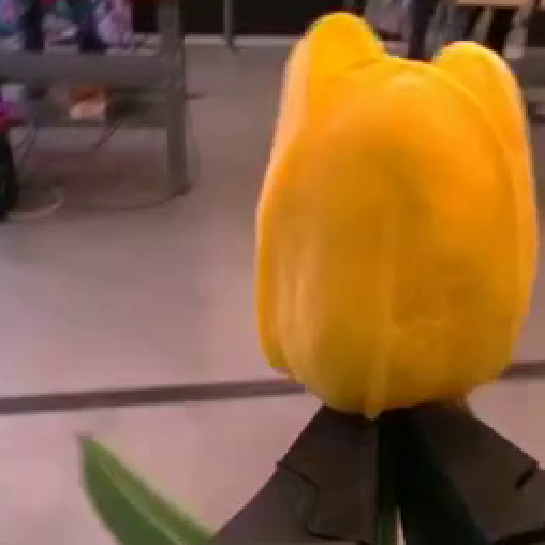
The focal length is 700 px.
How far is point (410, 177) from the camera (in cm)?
8.1
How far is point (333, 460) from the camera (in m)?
0.076
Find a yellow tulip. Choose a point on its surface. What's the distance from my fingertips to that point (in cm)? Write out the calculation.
Where the fingertips would meet: pixel (403, 409), depth: about 10.9 cm
Yellow tulip: pixel (395, 217), depth: about 8.2 cm
Ahead = object depth - fingertip depth = 8.2 - 10.9 = -2.7 cm
Right of the fingertips: about -0.4 cm
Down from the fingertips: about -2.7 cm
Straight-line distance = sqrt(ahead^2 + right^2 + down^2) = sqrt((-2.7)^2 + (-0.4)^2 + (-2.7)^2) = 3.8 cm
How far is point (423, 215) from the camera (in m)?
0.082
